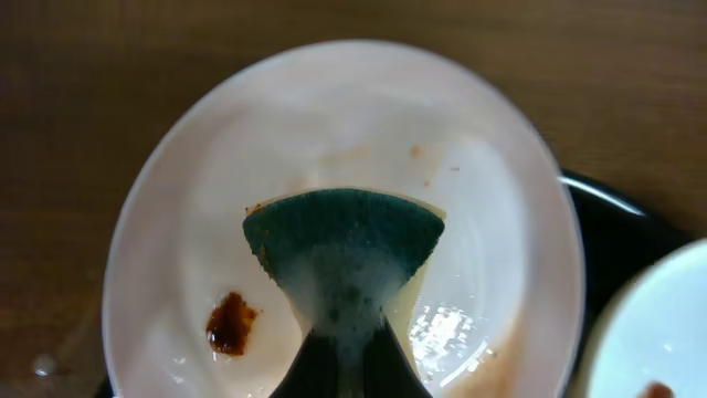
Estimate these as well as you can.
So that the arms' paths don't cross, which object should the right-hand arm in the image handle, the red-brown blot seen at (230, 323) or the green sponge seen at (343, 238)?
the green sponge
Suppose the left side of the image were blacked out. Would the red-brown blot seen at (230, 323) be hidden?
yes
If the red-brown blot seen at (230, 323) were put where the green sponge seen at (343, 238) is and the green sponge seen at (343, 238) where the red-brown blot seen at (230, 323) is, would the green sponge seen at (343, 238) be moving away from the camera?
yes
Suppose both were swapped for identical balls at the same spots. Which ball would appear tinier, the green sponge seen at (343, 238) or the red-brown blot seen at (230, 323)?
the red-brown blot
